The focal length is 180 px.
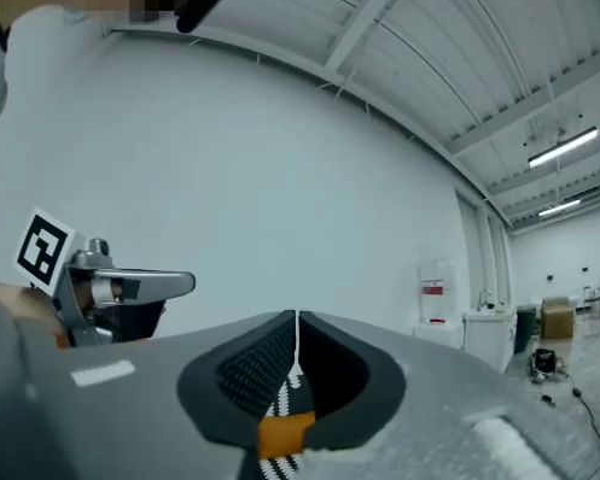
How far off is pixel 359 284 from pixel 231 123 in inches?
48.31

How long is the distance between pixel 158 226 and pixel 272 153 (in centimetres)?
71.6

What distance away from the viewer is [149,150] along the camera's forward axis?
0.710 metres

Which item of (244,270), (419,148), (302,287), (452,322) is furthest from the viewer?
(419,148)

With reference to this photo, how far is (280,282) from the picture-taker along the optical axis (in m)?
0.861

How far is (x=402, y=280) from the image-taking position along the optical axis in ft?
3.942

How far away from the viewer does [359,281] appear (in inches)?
41.22

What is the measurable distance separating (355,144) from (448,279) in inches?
47.92

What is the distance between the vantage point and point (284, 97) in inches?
44.37

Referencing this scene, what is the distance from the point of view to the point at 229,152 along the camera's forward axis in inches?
34.92

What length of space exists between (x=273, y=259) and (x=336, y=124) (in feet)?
3.817

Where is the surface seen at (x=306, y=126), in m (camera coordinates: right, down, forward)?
(0.046, -0.801, 1.140)

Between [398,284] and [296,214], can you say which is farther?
[398,284]

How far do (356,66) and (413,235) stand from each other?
1.468m

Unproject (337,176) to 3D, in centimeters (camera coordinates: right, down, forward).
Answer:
(25.0, -41.7, 114.7)

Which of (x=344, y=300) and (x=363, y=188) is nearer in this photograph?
(x=344, y=300)

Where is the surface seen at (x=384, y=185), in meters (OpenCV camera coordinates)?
(0.673, -0.428, 1.332)

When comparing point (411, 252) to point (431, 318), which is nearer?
point (431, 318)

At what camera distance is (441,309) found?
1.052 metres

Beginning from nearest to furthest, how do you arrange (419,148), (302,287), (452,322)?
(302,287), (452,322), (419,148)

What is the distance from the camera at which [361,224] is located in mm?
1143

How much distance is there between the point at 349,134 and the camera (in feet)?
4.282

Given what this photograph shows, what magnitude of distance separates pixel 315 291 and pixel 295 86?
1.554 meters
